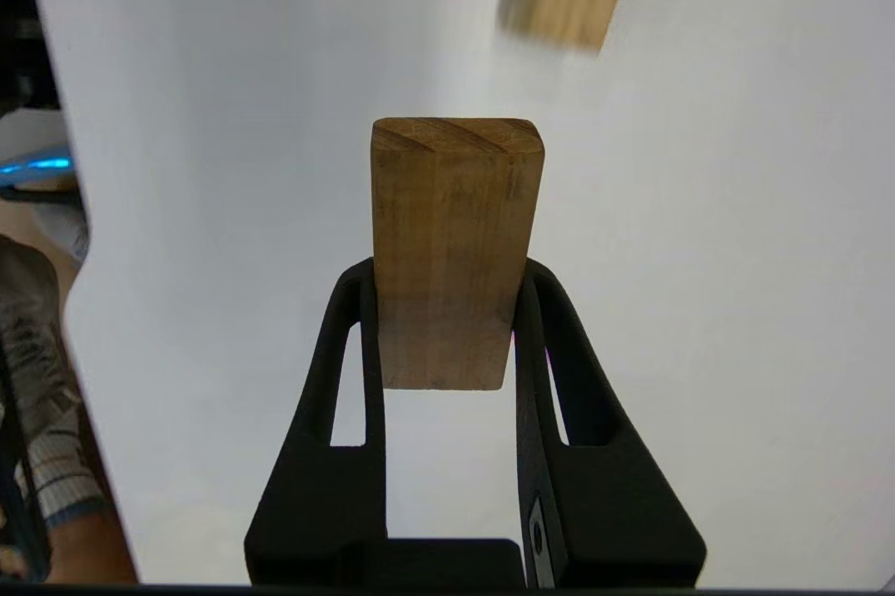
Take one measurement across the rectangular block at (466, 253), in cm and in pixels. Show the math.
Physical size ≈ 3.2 cm
Edge pixels: (374, 253), (526, 253)
Size in pixels = 526 - 374 = 152 px
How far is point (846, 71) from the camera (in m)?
0.259
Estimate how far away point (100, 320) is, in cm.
28.8
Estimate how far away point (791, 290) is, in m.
0.319
